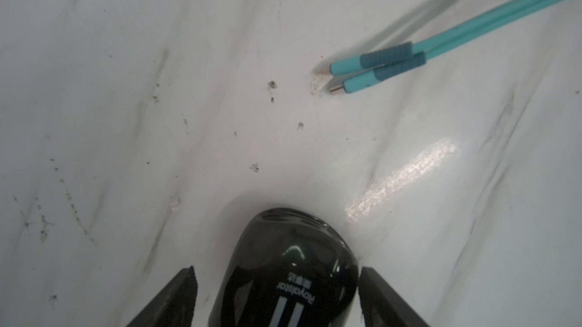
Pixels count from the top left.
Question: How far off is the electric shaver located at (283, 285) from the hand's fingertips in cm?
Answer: 1 cm.

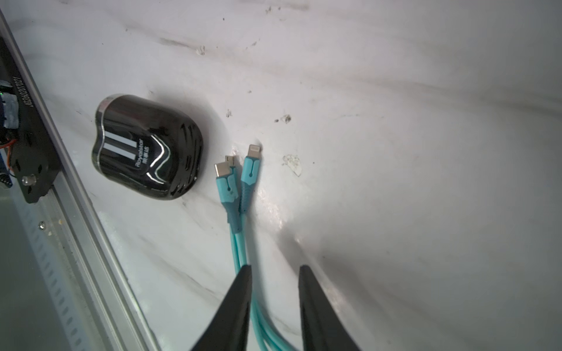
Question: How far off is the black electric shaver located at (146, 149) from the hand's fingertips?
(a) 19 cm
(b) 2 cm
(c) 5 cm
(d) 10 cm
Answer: (d)

